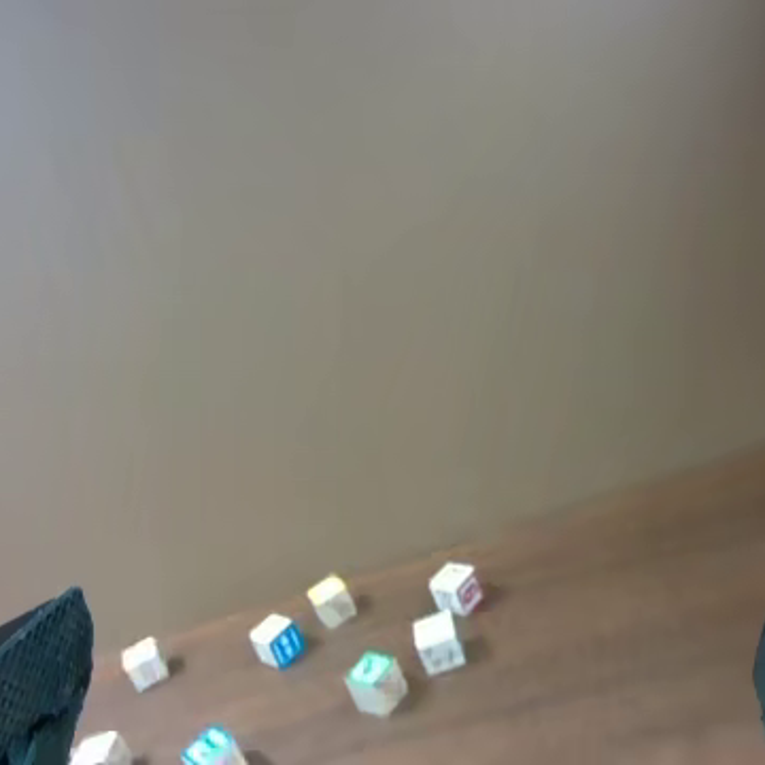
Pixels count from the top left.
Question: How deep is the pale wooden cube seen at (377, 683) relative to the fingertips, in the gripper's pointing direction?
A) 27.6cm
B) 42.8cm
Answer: A

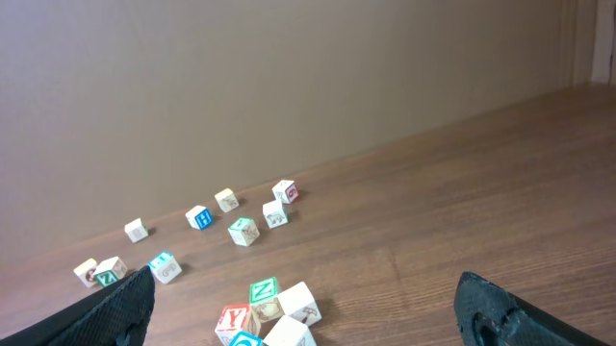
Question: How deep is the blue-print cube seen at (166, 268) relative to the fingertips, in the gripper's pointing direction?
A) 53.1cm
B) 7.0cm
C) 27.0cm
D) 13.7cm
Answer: C

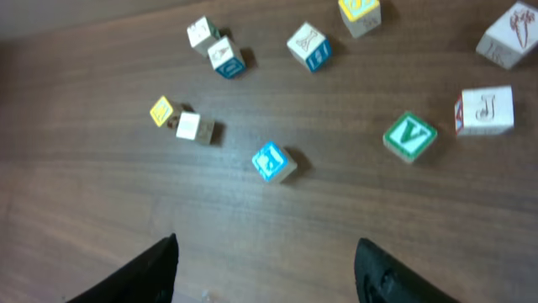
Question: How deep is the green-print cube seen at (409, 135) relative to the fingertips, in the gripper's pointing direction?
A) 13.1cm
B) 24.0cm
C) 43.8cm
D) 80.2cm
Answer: A

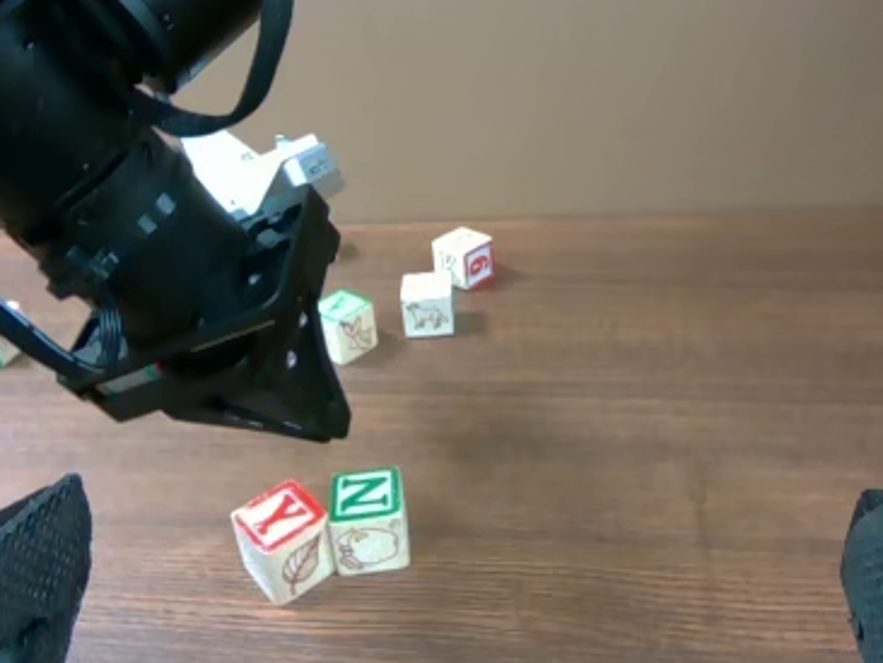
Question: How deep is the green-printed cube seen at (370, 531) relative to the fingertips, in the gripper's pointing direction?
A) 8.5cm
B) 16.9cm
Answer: B

